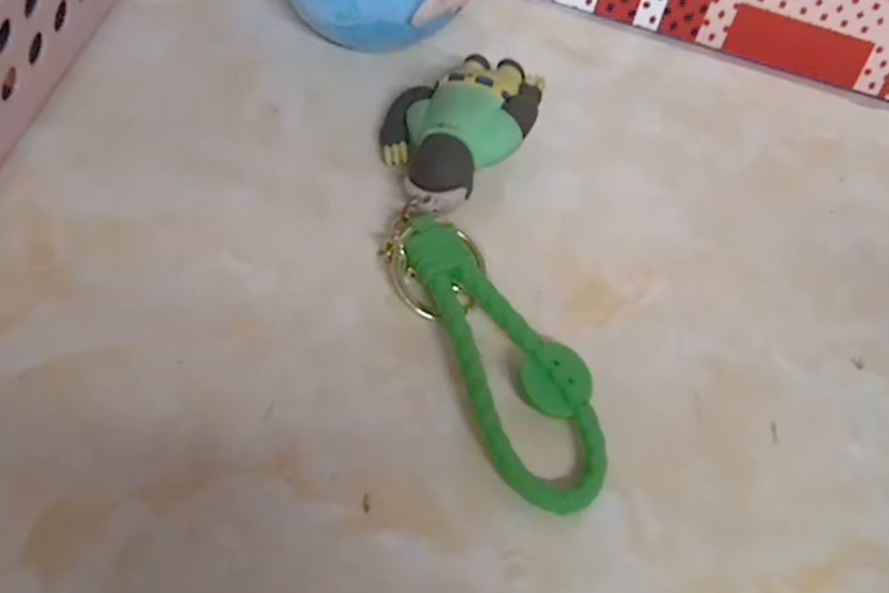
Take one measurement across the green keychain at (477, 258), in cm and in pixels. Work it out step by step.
Physical size ≈ 12.9 cm
Opposite edges: (445, 74), (519, 493)
Size in the image = √((519 − 445)² + (493 − 74)²) = 425 px
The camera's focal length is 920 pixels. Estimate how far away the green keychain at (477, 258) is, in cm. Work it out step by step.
Depth = focal length × physical size / size in the image = 920 × 12.9 / 425 = 27.9 cm
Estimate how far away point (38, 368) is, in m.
0.231
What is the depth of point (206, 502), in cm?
22.4
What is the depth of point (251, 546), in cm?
22.1
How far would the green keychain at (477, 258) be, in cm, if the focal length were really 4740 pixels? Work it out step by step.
Depth = focal length × physical size / size in the image = 4740 × 12.9 / 425 = 143.9 cm
